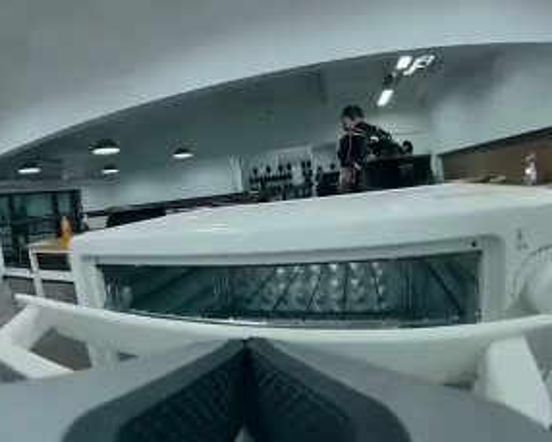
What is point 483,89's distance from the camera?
3.486 metres

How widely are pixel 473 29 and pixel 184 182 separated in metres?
4.141

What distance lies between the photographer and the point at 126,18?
256.9 centimetres

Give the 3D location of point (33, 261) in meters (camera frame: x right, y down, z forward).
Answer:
(-2.339, 0.443, 2.297)

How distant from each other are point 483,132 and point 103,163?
19.698 feet

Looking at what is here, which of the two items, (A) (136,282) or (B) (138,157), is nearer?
(A) (136,282)

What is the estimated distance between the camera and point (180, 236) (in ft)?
0.690

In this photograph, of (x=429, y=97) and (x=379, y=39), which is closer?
(x=379, y=39)

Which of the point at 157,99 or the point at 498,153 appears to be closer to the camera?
the point at 157,99

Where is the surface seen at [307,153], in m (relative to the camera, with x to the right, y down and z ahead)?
(0.491, -1.016, 4.331)

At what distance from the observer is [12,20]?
218.5cm

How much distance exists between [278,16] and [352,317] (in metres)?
2.844

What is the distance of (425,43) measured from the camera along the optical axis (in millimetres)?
2186

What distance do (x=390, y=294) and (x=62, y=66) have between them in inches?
166.79

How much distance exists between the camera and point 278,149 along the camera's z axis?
439.9cm

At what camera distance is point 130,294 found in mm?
288

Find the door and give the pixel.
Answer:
(439, 338)

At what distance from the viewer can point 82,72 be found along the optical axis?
110.16 inches
